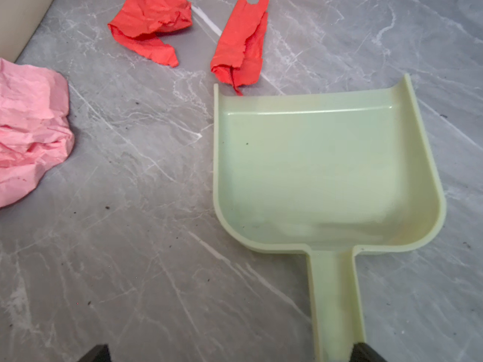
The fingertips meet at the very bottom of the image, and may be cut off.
**Question:** Using the camera on the wrist, should the hand be nudged up or down to point right at the pink wad?
(1) up
(2) down
**Answer:** (1)

**Question:** Is the pale green dustpan inside 0.07 meters of the manipulator's finger tips?
(1) No
(2) Yes
**Answer:** (1)

**Question:** lateral delta fingertips to the pink wad
(1) right by 0.146 meters
(2) left by 0.146 meters
**Answer:** (2)

